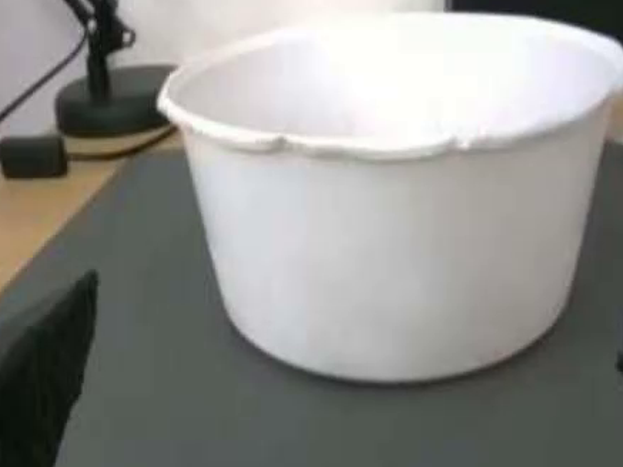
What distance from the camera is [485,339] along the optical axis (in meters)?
0.30

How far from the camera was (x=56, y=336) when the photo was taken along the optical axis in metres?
0.11

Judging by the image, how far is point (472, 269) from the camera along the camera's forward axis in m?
0.28

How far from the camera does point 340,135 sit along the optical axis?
0.45m

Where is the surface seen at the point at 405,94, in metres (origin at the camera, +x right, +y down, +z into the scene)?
(0.060, -0.065, 0.448)

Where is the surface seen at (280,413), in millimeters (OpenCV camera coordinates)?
(-14, 59, 298)

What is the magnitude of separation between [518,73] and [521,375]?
0.16 metres

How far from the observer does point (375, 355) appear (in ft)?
0.97

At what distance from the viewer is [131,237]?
461 mm

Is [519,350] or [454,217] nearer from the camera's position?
[454,217]

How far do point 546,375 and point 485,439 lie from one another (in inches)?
1.91

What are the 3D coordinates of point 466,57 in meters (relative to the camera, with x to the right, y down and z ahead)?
(0.095, -0.080, 0.431)

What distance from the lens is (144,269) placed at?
0.42 m

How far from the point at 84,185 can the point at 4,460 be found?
492 millimetres

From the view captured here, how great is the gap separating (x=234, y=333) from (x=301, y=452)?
3.46 inches

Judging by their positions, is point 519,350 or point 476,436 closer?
point 476,436

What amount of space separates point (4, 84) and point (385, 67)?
0.64 metres

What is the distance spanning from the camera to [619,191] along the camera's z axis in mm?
454

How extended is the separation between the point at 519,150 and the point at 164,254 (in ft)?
0.81

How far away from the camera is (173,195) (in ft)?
1.71
